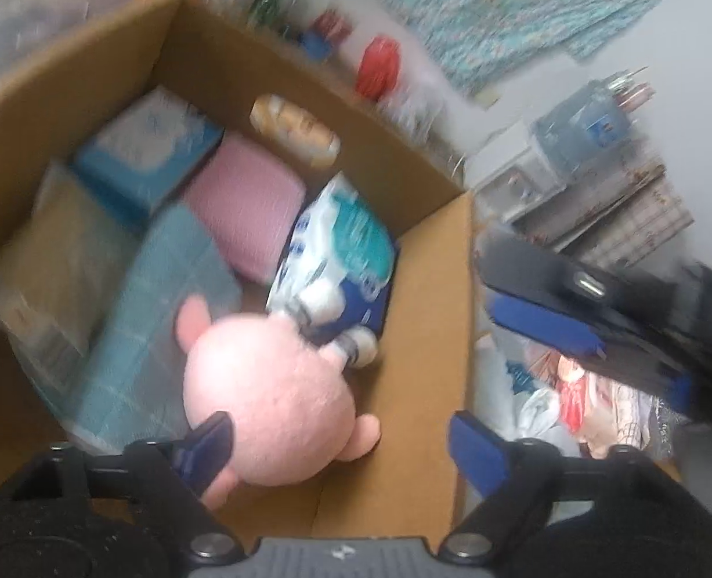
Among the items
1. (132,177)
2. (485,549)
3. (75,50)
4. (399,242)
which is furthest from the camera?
(399,242)

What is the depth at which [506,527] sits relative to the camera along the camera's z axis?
6.3 centimetres

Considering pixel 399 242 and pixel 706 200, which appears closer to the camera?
pixel 399 242

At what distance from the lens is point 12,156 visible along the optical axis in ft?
0.507

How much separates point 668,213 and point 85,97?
2.118 m

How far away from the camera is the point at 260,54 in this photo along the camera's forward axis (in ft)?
0.838

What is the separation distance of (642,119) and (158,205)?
6.574 feet

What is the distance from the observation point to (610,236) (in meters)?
1.796

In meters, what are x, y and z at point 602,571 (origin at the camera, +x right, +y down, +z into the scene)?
(0.037, 0.041, 0.046)

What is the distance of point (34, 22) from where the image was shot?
1.007ft

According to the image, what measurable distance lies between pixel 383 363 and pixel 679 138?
205.3cm

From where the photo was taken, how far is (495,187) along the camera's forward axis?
1.732 metres

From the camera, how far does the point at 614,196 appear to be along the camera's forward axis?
171.6 cm

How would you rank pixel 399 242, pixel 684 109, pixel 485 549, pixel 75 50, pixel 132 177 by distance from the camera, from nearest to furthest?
pixel 485 549, pixel 75 50, pixel 132 177, pixel 399 242, pixel 684 109

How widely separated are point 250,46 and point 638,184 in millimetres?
1976

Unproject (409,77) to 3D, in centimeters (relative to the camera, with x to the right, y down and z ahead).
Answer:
(22.5, -87.6, 164.1)

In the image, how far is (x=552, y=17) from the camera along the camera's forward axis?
1.352m

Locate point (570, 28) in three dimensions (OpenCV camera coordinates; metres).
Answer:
(0.865, -1.058, 1.357)

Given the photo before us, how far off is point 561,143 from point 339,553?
180.9cm

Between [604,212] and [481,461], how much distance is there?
2.085m

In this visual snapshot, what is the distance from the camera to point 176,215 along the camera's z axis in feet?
0.721

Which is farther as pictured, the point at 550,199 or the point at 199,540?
the point at 550,199

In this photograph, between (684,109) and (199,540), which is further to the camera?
(684,109)
